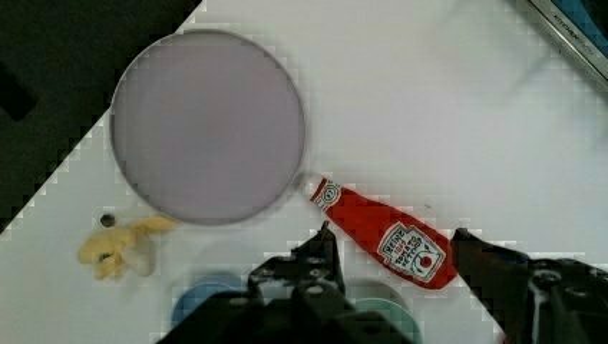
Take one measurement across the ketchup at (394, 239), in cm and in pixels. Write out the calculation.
True size ≈ 20.9 cm
Endpoints: (304, 185), (455, 276)
Apparent size = √((455 − 304)² + (276 − 185)²) = 176 px
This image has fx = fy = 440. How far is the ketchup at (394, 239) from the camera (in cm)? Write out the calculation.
Distance from the camera = focal length × true size ÷ apparent size = 440 × 20.9 ÷ 176 = 52.2 cm
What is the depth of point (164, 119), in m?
0.540
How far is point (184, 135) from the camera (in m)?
0.544
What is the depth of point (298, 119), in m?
0.551
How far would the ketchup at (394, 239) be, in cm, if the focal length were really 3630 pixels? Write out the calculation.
Distance from the camera = focal length × true size ÷ apparent size = 3630 × 20.9 ÷ 176 = 431.1 cm
